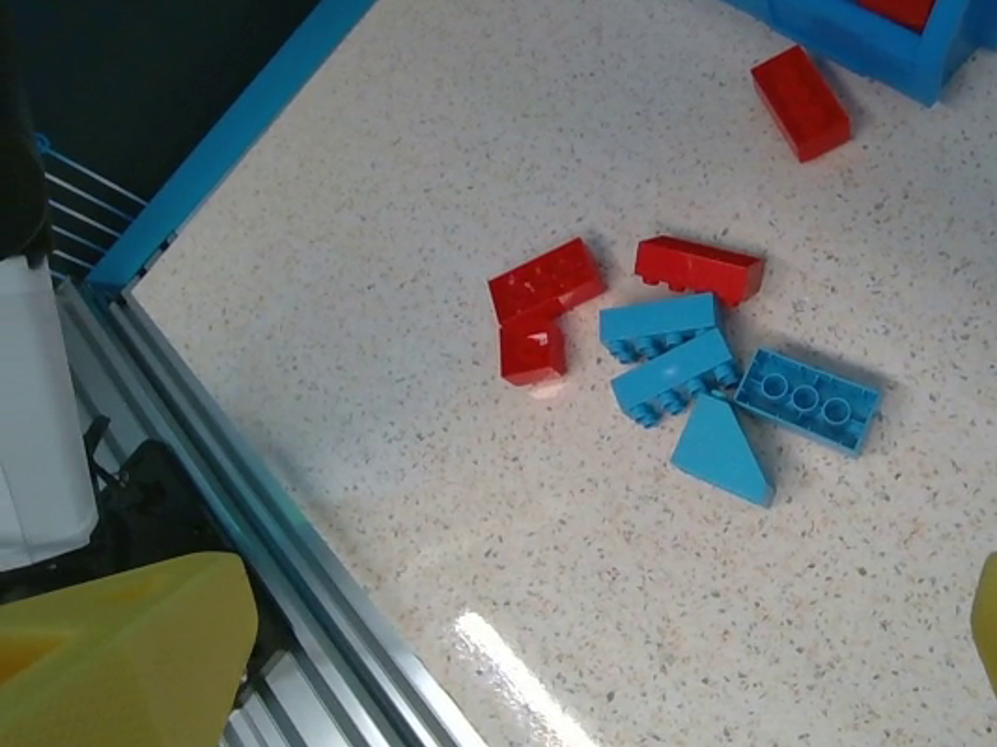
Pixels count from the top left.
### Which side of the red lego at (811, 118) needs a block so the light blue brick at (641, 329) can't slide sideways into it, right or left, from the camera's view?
left

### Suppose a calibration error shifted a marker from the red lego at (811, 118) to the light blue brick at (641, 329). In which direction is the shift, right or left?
left

